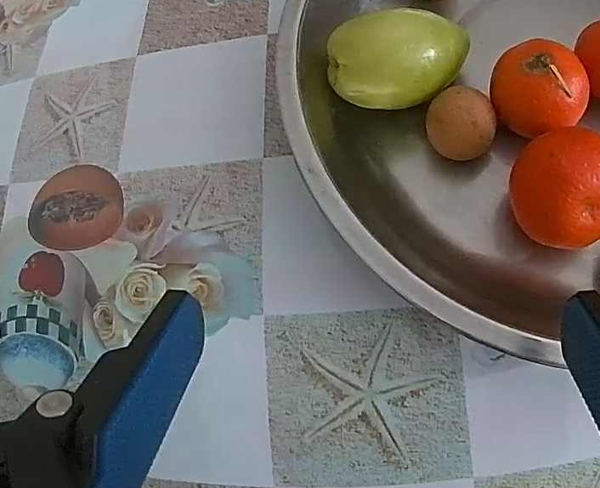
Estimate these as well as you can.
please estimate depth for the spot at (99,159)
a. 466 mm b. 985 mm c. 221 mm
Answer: c
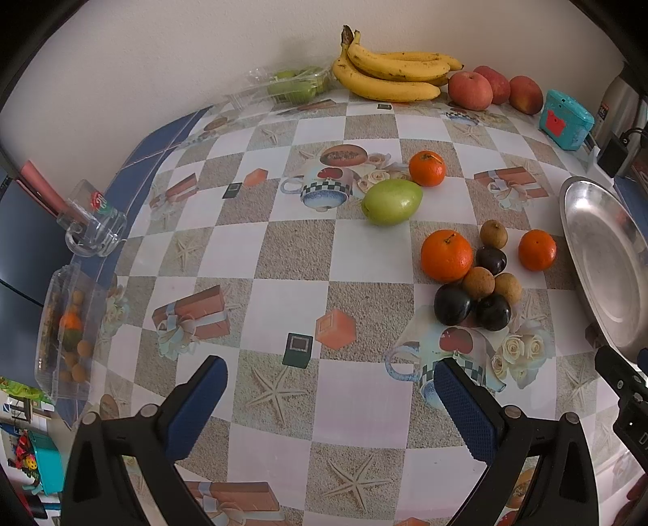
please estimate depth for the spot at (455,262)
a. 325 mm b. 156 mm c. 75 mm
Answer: b
